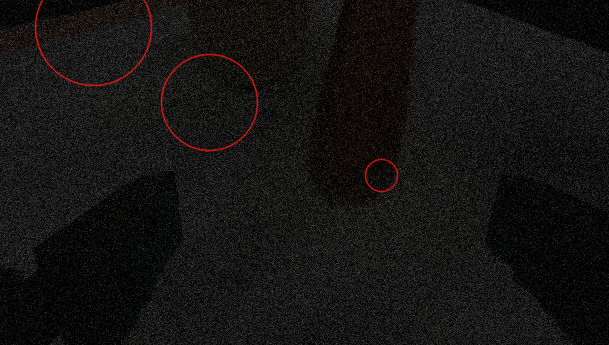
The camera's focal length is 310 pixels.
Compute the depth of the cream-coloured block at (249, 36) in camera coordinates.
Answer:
approx. 23.6 cm
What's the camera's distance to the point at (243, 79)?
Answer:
approx. 26.8 cm
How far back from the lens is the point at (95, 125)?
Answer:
approx. 23.7 cm
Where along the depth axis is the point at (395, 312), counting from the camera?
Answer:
approx. 16.7 cm
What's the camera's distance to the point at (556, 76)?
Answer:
approx. 34.2 cm
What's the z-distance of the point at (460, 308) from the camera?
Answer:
approx. 17.2 cm
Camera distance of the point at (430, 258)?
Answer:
approx. 18.9 cm
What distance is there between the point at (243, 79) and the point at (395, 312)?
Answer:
approx. 21.1 cm
